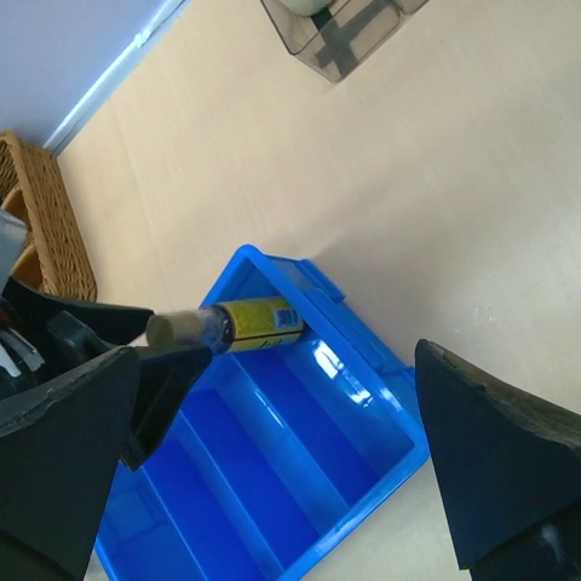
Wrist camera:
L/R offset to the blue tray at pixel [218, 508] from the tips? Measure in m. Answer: Left by 0.066 m.
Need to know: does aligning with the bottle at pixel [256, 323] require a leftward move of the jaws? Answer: Yes.
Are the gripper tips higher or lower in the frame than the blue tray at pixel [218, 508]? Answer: Higher.
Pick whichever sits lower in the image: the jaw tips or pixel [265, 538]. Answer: Pixel [265, 538].
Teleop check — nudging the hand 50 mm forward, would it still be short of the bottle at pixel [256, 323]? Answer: Yes.
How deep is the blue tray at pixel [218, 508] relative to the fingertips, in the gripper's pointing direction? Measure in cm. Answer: 5.7 cm.
